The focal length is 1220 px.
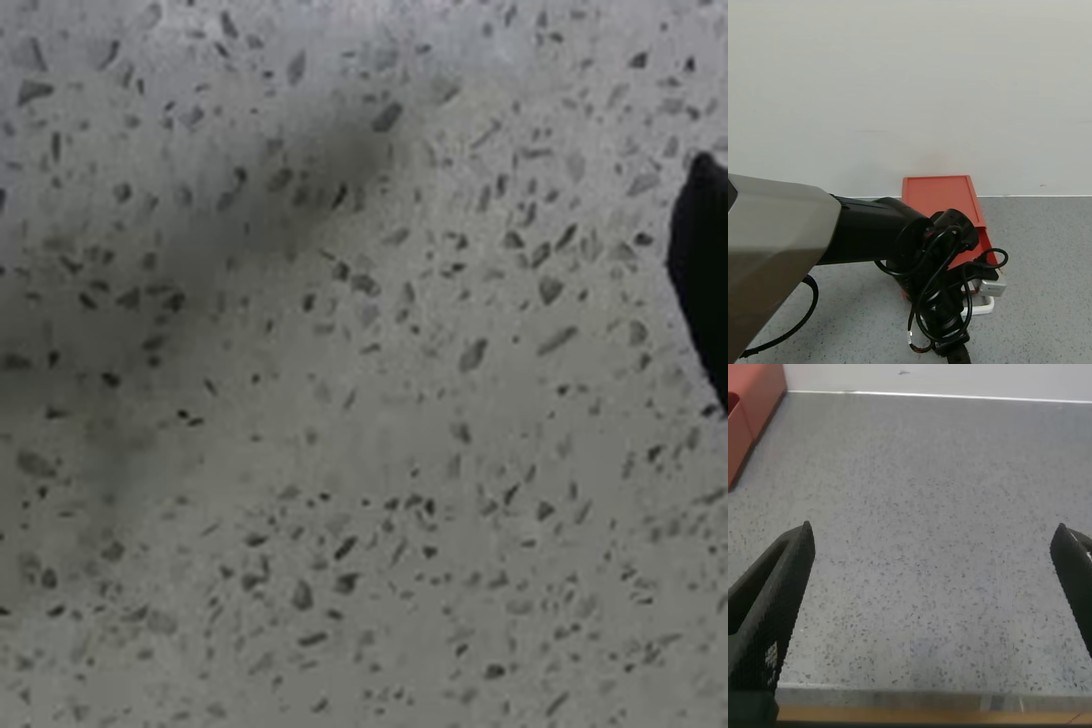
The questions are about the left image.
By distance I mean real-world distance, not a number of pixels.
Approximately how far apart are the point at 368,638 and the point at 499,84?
0.086 m

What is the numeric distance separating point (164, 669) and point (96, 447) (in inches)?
1.55

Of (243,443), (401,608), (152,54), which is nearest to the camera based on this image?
(152,54)

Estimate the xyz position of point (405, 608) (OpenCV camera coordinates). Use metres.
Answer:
(0.005, 0.037, 0.194)

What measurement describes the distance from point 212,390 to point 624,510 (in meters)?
0.073

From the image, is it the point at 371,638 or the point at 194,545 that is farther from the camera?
the point at 371,638

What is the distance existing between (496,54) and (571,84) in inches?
0.48

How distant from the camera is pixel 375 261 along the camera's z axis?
166 millimetres

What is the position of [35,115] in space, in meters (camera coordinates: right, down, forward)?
(-0.039, -0.029, 0.139)

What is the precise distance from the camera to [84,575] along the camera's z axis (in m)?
0.169

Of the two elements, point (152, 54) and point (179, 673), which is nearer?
point (152, 54)

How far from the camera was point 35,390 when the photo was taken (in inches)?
6.04

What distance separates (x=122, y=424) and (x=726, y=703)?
12.5 cm

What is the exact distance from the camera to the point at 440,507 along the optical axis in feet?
0.617

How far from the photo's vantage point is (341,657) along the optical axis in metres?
0.193

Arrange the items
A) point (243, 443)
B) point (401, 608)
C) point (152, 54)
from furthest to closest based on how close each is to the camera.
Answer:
point (401, 608) → point (243, 443) → point (152, 54)

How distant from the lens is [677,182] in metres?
0.180

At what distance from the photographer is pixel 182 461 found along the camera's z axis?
0.167 metres

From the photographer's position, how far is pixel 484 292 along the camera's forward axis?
0.175 meters

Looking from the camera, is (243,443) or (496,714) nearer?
(243,443)

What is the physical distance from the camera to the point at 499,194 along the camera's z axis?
0.169 metres

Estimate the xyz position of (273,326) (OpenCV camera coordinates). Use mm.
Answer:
(-12, -5, 164)

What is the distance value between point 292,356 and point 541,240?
1.51 inches
